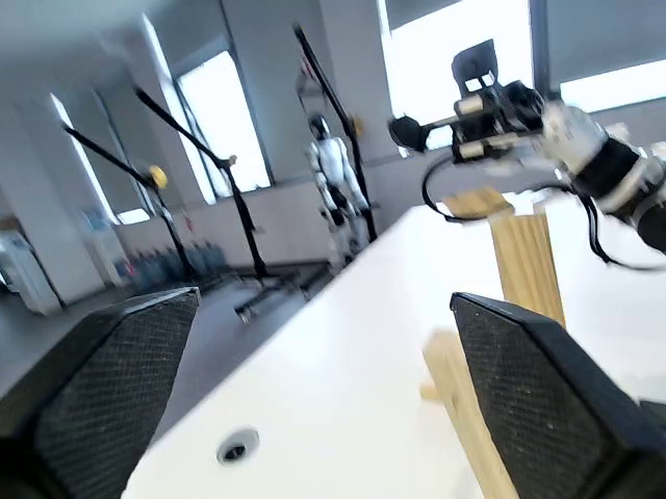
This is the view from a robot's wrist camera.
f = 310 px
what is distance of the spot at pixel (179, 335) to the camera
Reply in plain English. I'd estimate 3.5 inches.
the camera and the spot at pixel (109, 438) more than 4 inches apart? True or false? false
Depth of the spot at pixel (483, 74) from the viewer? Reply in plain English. The depth is 12.0 inches.
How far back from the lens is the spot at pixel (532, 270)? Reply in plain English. It's 9.1 inches away.
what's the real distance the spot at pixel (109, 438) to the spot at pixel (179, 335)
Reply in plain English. 1.2 inches or so.
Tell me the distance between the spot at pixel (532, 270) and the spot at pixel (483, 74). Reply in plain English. approx 8.0 inches
